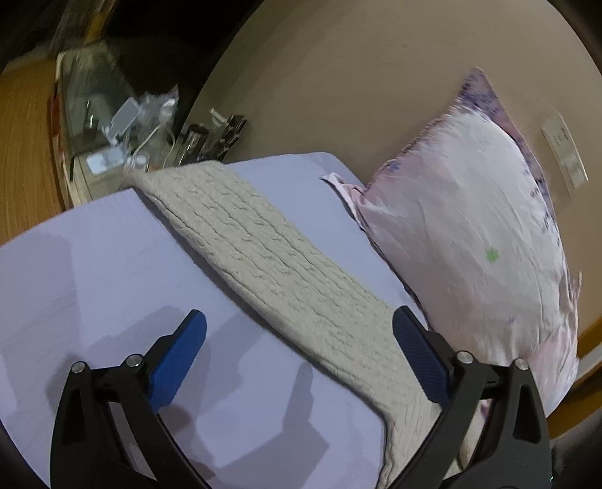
I'm trying to figure out if pixel (386, 397) or pixel (456, 246) is closer to the camera. Which? Tell me briefly.
=> Pixel (386, 397) is in front.
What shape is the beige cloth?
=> It is a long, narrow strip.
Figure out whether the spot @ (339, 75) or the pink flowered pillow @ (478, 233) is nearer the camera. Tell me briefly.
=> The pink flowered pillow, I think.
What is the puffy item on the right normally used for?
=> It is a pillow, used to rest your head on while sleeping.
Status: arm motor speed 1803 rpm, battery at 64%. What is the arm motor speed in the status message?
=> 1803 rpm
Are the camera and pixel (368, 207) less than 10 cm apart? Yes or no?
=> no
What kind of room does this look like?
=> It looks like a bedroom, with the camera looking over a bed.
What distance separates pixel (349, 75) from the camera? A rough figure will do. Tell me briefly.
=> Approximately 38 cm.
